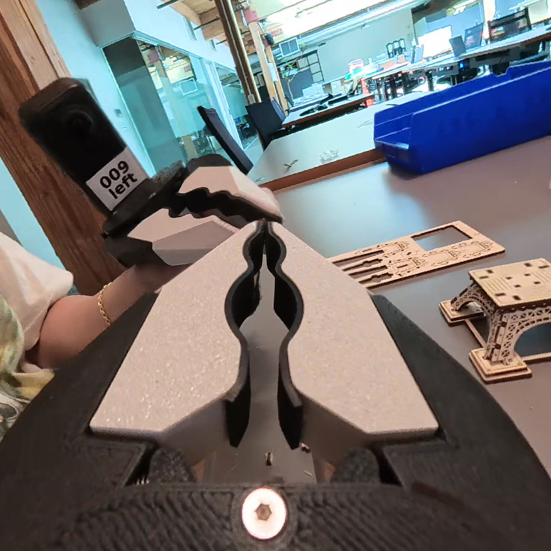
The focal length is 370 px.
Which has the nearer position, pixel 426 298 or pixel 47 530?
pixel 47 530

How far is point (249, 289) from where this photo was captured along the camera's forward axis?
106 mm

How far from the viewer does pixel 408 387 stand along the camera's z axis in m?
0.073

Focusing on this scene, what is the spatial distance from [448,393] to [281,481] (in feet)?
0.542

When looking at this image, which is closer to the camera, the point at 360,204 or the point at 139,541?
the point at 139,541

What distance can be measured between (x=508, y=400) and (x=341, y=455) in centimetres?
18.5

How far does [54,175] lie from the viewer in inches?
33.04

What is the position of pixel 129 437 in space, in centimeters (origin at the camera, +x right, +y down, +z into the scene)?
(-2.5, 2.8, 6.4)

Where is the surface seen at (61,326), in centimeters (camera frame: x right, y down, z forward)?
(-23.1, 5.4, 39.4)

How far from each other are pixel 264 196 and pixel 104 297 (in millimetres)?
290

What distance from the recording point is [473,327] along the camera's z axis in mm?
268

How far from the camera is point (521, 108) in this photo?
1.904 feet

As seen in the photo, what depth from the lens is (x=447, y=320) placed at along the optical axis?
27.7cm

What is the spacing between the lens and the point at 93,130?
0.229m

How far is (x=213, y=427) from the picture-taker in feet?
0.235

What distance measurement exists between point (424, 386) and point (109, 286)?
0.381 metres
